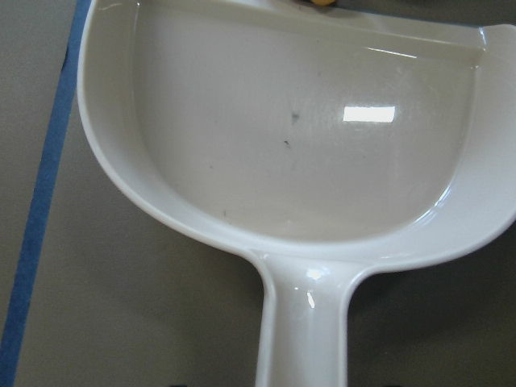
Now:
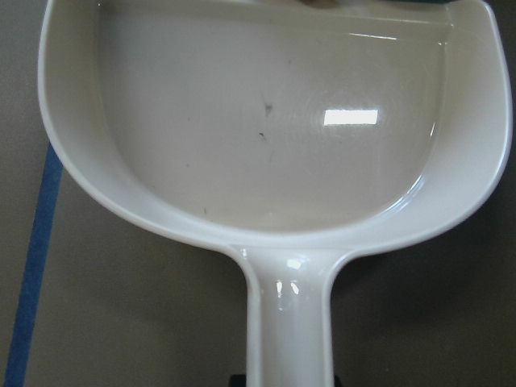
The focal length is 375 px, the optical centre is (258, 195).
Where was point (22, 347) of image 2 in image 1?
[16, 328]
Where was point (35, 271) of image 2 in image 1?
[32, 250]
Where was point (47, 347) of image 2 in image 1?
[43, 328]
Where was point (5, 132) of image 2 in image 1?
[5, 110]
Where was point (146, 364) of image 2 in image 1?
[144, 346]
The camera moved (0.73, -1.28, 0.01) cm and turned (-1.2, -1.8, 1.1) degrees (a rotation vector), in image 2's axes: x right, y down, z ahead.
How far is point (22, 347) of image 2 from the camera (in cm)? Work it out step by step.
Same point in image 1: (16, 328)
Lens distortion: small
Corrected for the turn = (16, 328) rotated by (1.2, 1.8, -1.1) degrees = (36, 321)
Parallax in y = 321 - 347 = -26 px
Pixels from centre = 321 - 195 = 126 px
Depth = (focal length * move down - pixels from centre * move ahead) / parallax = (375 * (-1.28) - 126 * 0.01) / (-26) = (-480 - 1.26) / (-26) = -481.26 / (-26) = 18.5 cm
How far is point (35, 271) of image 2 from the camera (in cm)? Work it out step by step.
Same point in image 1: (32, 250)
Lens distortion: small
Corrected for the turn = (32, 250) rotated by (1.2, 1.8, -1.1) degrees = (49, 245)
Parallax in y = 245 - 271 = -26 px
Pixels from centre = 245 - 195 = 50 px
Depth = (focal length * move down - pixels from centre * move ahead) / parallax = (375 * (-1.28) - 50 * 0.01) / (-26) = (-480 - 0.5) / (-26) = -480.5 / (-26) = 18.5 cm
